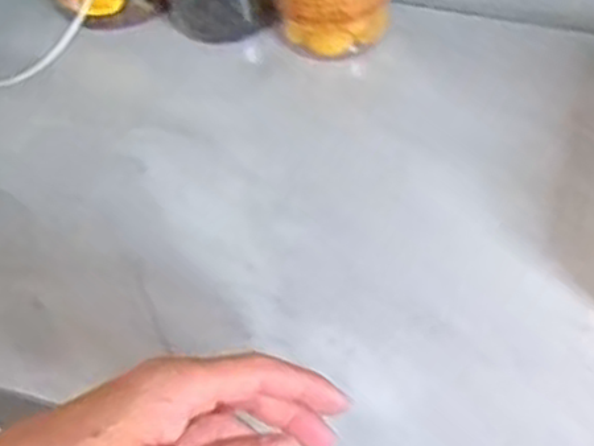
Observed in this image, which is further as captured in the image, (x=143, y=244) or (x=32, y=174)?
(x=32, y=174)

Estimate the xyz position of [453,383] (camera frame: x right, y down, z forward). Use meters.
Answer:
(0.085, 0.086, 0.492)

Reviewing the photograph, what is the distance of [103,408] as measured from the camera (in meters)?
0.358

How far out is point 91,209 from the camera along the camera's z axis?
561mm

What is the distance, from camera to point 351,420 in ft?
1.592

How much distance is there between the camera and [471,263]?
532 millimetres

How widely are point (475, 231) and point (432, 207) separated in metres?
0.033

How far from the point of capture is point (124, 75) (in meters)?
0.650

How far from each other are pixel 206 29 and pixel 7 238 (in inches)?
7.83

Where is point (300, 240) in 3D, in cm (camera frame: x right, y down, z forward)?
(0.3, 1.0, 55.6)

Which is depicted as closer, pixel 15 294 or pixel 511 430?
pixel 511 430

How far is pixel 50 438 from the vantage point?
0.351 meters

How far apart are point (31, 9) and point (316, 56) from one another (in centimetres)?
22.2

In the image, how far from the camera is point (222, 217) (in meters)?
0.563

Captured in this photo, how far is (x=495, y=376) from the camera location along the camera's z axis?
1.616 feet

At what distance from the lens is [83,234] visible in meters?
0.553

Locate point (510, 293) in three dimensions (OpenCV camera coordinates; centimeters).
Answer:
(12.3, 4.0, 51.9)

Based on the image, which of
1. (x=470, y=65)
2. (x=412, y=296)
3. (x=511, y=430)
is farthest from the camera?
(x=470, y=65)

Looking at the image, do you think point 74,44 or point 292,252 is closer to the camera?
point 292,252

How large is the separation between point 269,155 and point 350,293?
0.129 meters

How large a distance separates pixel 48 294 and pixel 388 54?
0.906 feet

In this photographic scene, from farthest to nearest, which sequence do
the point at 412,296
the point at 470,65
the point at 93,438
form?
the point at 470,65
the point at 412,296
the point at 93,438

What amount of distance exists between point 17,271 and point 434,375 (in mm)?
252
